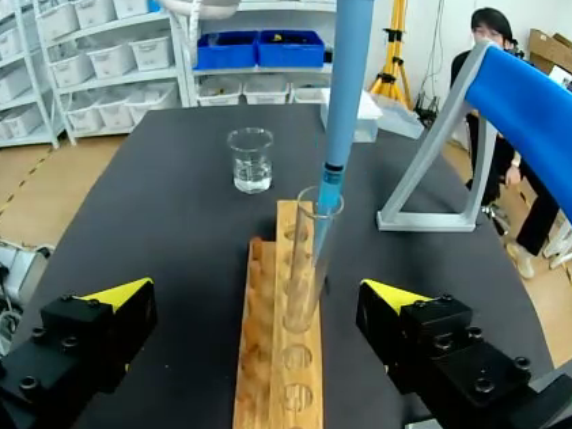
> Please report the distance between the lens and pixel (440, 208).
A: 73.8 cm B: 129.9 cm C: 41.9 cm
C
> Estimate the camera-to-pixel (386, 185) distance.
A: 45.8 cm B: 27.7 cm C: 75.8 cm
A
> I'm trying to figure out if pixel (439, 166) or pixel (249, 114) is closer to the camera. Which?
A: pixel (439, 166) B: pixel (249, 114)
A
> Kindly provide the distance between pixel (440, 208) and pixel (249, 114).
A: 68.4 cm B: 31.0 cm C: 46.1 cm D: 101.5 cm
C
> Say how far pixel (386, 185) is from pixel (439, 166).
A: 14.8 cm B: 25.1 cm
A
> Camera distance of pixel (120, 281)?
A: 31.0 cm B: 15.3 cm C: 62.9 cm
A
